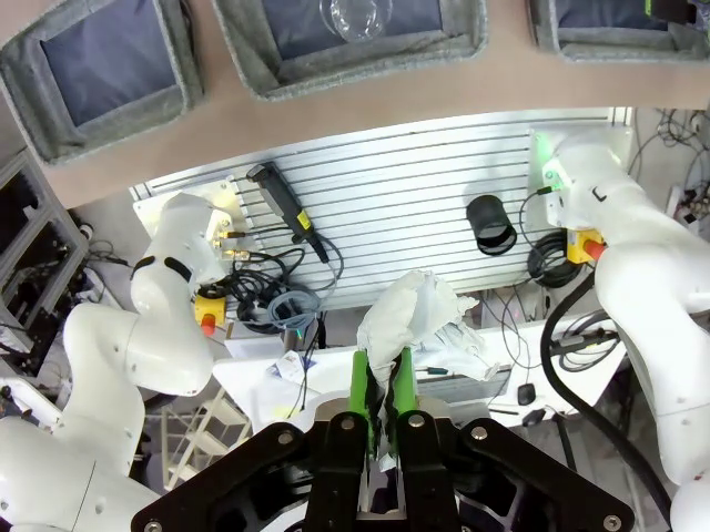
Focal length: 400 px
the crumpled white paper ball at pixel (416,316) / the point at (201,184) distance ... 72.5 cm.
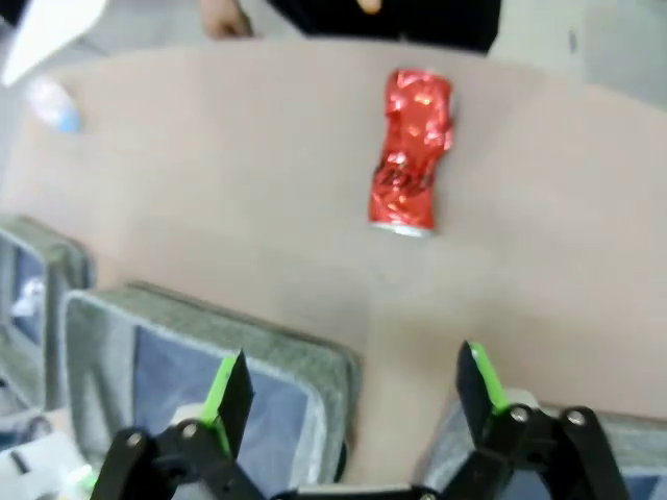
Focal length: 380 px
the crushed red can at pixel (412,148) / the point at (31,165) distance ... 61.4 cm.
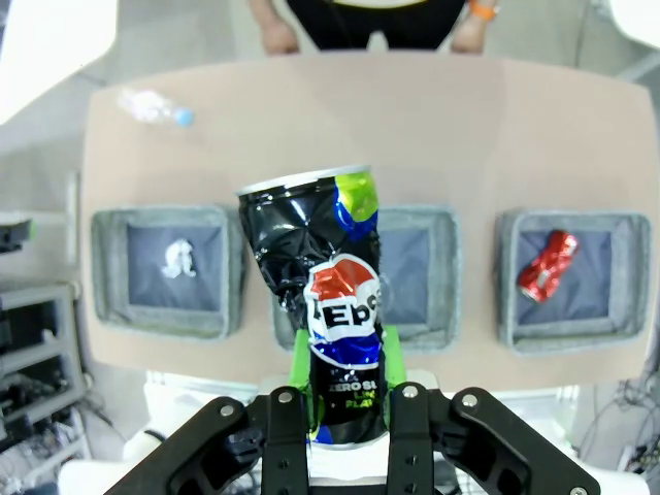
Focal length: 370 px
the dark blue can at pixel (309,248) / the point at (367,397) distance ... 5.6 cm.
